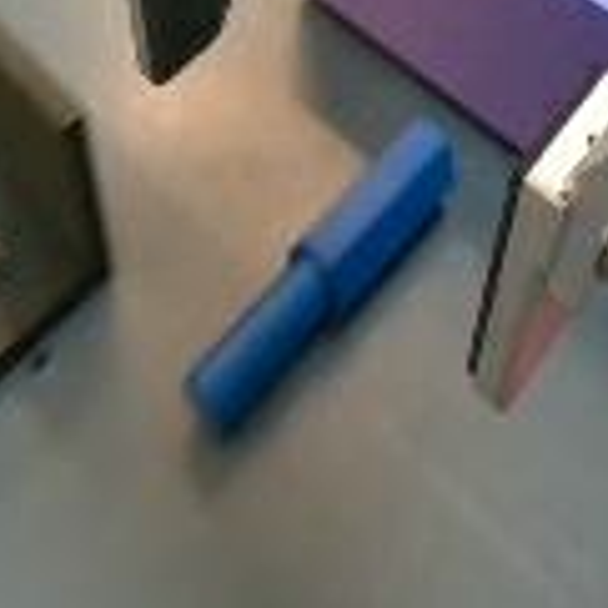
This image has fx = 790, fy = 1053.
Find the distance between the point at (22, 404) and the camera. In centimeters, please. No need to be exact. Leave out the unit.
22
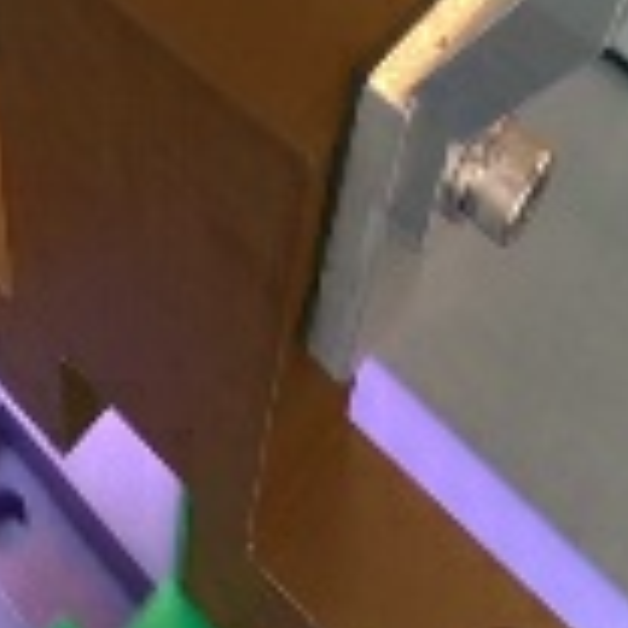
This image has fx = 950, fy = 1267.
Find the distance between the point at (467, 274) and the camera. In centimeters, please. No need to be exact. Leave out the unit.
43
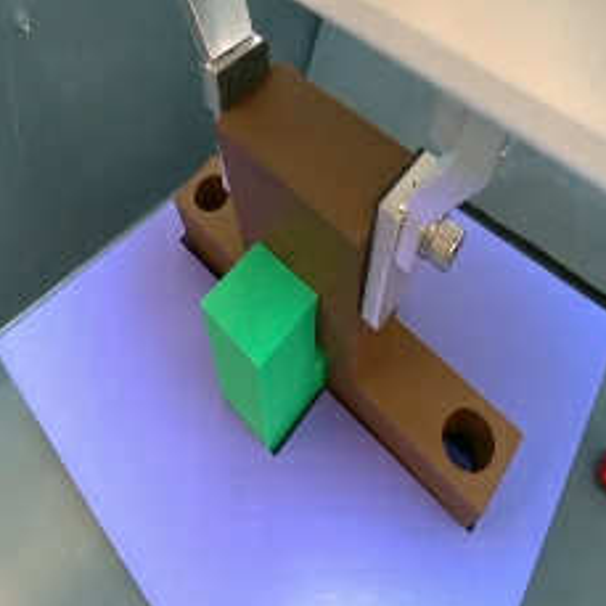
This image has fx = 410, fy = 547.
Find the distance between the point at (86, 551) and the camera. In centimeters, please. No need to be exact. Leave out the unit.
20
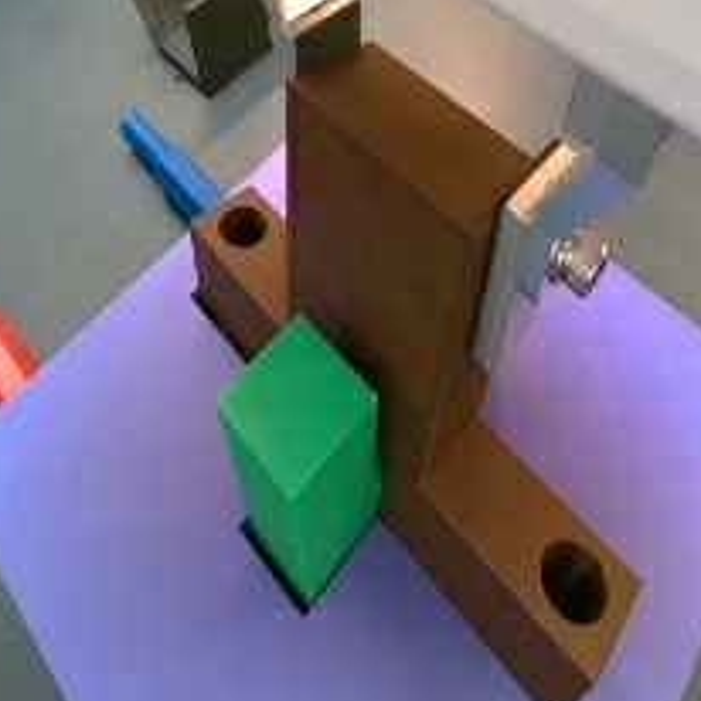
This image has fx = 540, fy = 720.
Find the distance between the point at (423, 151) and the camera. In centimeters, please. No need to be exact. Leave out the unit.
13
